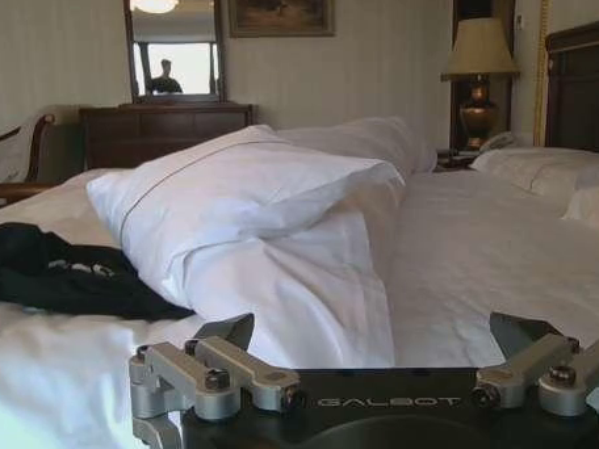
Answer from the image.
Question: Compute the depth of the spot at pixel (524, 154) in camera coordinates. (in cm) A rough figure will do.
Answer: 198 centimeters

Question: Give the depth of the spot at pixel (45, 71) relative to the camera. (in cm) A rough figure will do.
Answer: 398 centimeters

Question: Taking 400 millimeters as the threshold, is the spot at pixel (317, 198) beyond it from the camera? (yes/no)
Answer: Yes

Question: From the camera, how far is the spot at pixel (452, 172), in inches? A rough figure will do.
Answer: 88 inches

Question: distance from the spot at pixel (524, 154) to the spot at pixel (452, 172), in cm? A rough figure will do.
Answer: 34 centimeters

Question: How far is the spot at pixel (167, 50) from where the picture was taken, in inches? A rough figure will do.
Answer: 154 inches

